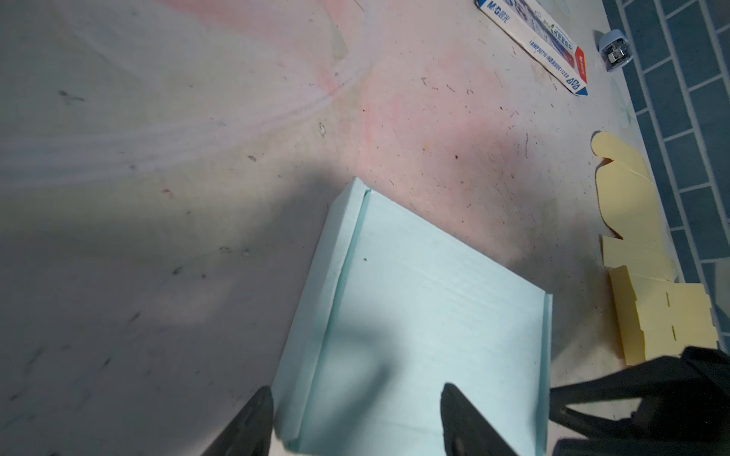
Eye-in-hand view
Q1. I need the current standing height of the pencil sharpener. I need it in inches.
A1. Its top is 0.9 inches up.

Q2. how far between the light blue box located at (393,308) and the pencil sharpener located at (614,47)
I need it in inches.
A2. Approximately 23.3 inches.

